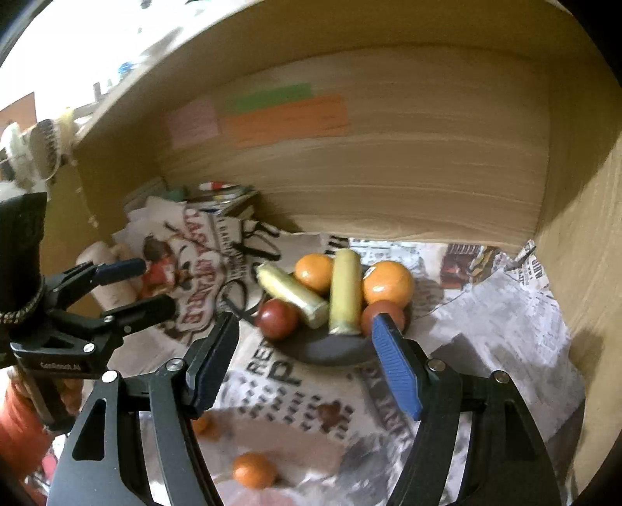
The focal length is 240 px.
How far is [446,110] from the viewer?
23.2cm

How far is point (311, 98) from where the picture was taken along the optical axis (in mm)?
296

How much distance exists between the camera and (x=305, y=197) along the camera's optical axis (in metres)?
0.403

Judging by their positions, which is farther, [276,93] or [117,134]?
[117,134]

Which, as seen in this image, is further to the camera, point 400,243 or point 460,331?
point 400,243

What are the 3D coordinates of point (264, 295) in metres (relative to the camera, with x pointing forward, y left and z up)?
(0.358, 0.060, -0.056)

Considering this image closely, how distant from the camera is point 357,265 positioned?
0.963 feet

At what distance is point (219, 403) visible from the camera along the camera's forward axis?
0.717 feet

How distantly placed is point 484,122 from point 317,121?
24.4 cm

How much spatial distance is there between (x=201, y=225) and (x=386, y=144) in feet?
0.998

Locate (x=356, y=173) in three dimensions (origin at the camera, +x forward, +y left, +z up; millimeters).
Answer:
(344, -79, 128)

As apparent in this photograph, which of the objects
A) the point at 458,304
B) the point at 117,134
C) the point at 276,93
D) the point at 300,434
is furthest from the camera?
the point at 117,134

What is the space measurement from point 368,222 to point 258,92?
279mm

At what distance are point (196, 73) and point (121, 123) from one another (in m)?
0.237

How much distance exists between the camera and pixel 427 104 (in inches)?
9.40

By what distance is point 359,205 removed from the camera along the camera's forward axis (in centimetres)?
37.3

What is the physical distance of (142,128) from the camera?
0.417 metres
